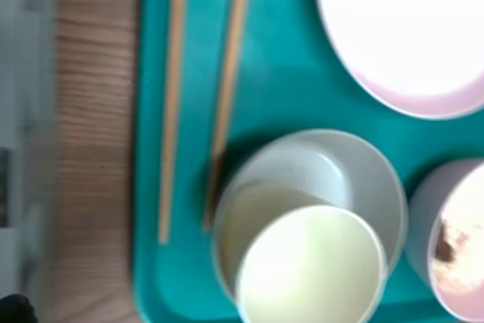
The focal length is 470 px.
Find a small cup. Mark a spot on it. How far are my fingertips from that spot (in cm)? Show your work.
Where the fingertips would meet: pixel (258, 322), depth ~ 9.5 cm
Small cup: pixel (301, 264), depth ~ 23.1 cm
Forward = object depth - fingertip depth = 23.1 - 9.5 = 13.6 cm
Right of the fingertips ~ 2.0 cm
Down from the fingertips ~ 1.9 cm
Straight-line distance = sqrt(forward**2 + right**2 + down**2) = sqrt(13.6**2 + 2.0**2 + 1.9**2) = 13.9 cm
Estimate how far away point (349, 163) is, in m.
0.293
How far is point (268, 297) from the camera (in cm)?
22.5
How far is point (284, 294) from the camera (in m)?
0.230
